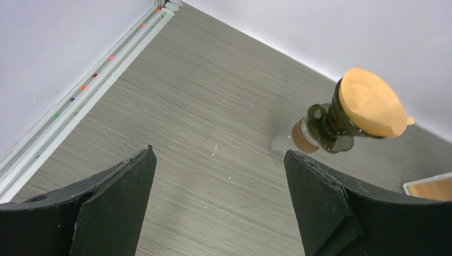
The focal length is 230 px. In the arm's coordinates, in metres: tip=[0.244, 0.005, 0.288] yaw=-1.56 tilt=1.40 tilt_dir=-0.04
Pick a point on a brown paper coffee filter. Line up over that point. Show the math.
Brown paper coffee filter: pixel (371, 104)
Spot straight below the gripper: (173, 220)
Gap right in the image ~ 0.239 m
Gap up in the image ~ 0.133 m
Image right, in the arm's axes = (cos(yaw), sin(yaw)) = (cos(-1.56), sin(-1.56)) = (0.011, -1.000)
Image up, in the arm's axes = (-sin(yaw), cos(yaw)) = (1.000, 0.011)
Move = gap right * image right + gap up * image up = 0.239 * (0.011, -1.000) + 0.133 * (1.000, 0.011) = (0.136, -0.238) m
Target = tip + move = (0.244, 0.005) + (0.136, -0.238) = (0.380, -0.233) m
Distance to move = sqrt(0.136**2 + (-0.238)**2) = 0.274 m
Already lined up (within 0.02 m)? 0.274 >= 0.02, so no
